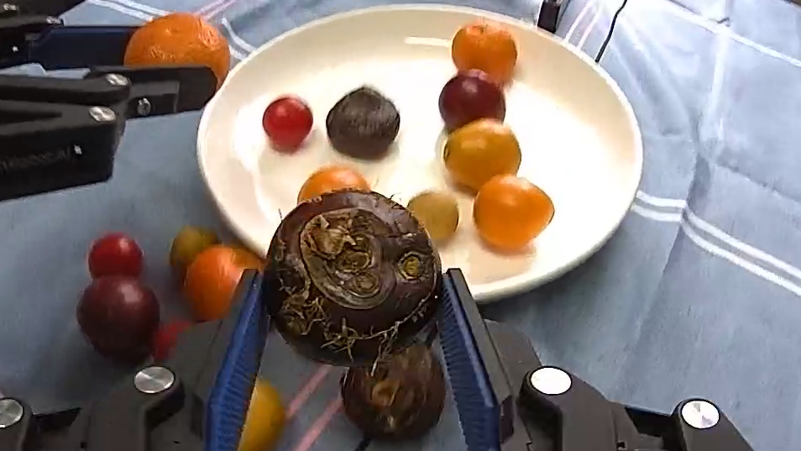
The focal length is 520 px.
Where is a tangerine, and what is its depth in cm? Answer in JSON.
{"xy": [180, 36], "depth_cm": 19.0}
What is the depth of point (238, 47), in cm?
42.6
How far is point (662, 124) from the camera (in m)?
0.322
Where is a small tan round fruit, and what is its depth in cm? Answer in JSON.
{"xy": [437, 211], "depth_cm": 24.1}
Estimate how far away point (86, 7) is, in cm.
51.2
